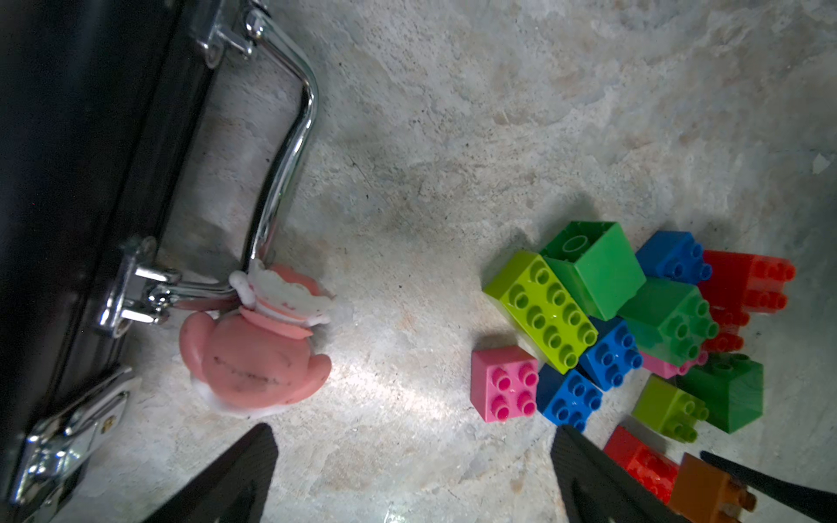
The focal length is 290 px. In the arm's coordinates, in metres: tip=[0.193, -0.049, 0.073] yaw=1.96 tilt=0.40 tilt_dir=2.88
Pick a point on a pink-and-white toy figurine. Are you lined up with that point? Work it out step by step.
Pink-and-white toy figurine: at (258, 358)
Going straight down, the gripper lands at: (382, 347)
Gap right in the image ≈ -0.052 m
Gap up in the image ≈ 0.016 m, after correcting for the viewing angle (in raw pixels, the point is below the landing spot)
Image right, in the arm's axes = (cos(yaw), sin(yaw)) = (cos(1.96), sin(1.96)) = (-0.379, 0.925)
Image up, in the arm's axes = (-sin(yaw), cos(yaw)) = (-0.925, -0.379)
Move = gap right * image right + gap up * image up = -0.052 * (-0.379, 0.925) + 0.016 * (-0.925, -0.379) = (0.005, -0.054) m
New position = tip + move = (0.193, -0.049) + (0.005, -0.054) = (0.198, -0.103) m
Distance to move = sqrt(0.005^2 + (-0.054)^2) = 0.054 m
Lined up (within 0.02 m)? 0.054 >= 0.02, so no
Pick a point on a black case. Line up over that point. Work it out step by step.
Black case: at (68, 181)
Going straight down, the gripper lands at: (382, 347)
Gap right in the image ≈ -0.085 m
Gap up in the image ≈ 0.073 m
Image right, in the arm's axes = (cos(yaw), sin(yaw)) = (cos(1.96), sin(1.96)) = (-0.379, 0.925)
Image up, in the arm's axes = (-sin(yaw), cos(yaw)) = (-0.925, -0.379)
Move = gap right * image right + gap up * image up = -0.085 * (-0.379, 0.925) + 0.073 * (-0.925, -0.379) = (-0.035, -0.106) m
New position = tip + move = (0.193, -0.049) + (-0.035, -0.106) = (0.158, -0.155) m
Distance to move = sqrt((-0.035)^2 + (-0.106)^2) = 0.112 m
Lined up already (within 0.02 m)? 0.112 >= 0.02, so no
